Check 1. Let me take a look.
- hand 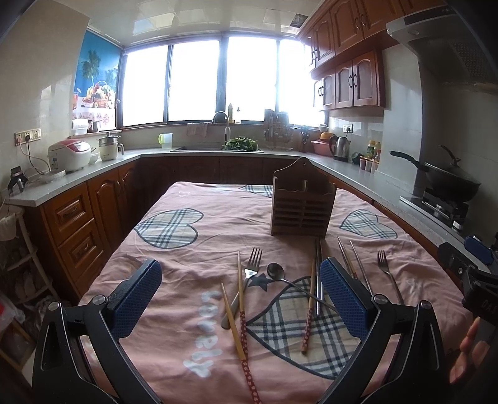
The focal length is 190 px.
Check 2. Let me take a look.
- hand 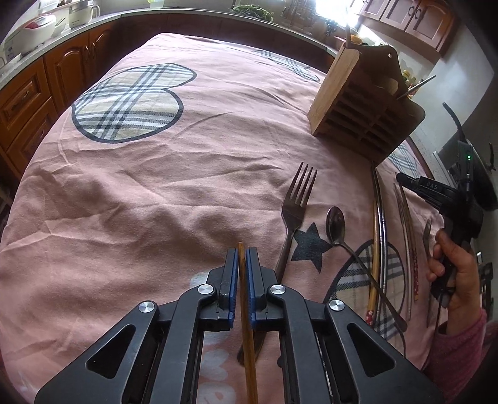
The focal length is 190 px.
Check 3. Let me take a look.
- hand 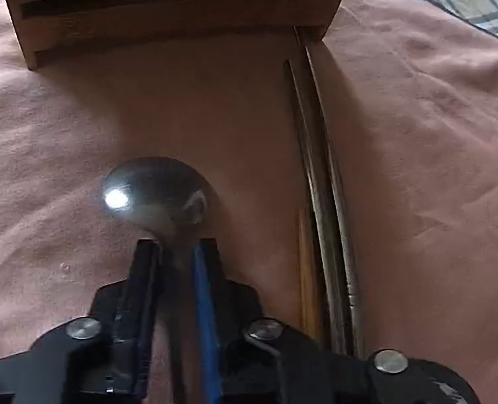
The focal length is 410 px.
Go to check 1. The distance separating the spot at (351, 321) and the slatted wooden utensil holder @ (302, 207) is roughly 37.4 centimeters.
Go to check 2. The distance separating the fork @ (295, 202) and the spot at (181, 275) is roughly 11.4 centimeters.
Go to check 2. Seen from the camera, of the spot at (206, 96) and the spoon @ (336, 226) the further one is the spot at (206, 96).
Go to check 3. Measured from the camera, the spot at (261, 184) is 14.4 centimeters away.
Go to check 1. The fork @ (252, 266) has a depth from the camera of 34.4 centimeters.
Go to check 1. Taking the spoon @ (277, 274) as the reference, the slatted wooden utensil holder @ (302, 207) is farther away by 10.1 centimeters.
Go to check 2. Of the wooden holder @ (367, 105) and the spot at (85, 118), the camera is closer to the spot at (85, 118).
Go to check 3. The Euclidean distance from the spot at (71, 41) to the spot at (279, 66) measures 8.7 centimeters.
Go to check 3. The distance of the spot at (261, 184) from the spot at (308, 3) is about 8.5 centimeters.
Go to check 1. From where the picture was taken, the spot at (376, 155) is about 110.9 centimeters away.
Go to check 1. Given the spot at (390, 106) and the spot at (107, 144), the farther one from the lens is the spot at (107, 144).
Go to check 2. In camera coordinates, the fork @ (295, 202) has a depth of 16.8 centimeters.
